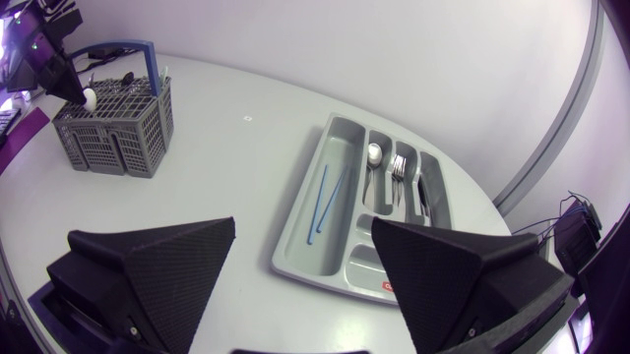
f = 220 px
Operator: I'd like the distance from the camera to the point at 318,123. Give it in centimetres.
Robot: Depth: 55.4 cm.
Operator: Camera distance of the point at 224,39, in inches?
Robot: It's about 25.6 in away.
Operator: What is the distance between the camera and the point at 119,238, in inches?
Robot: Around 1.7 in.
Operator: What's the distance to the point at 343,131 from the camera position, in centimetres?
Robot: Depth: 50.2 cm.
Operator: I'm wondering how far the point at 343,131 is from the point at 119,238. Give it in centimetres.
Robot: They're about 48.9 cm apart.
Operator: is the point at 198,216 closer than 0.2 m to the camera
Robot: Nope
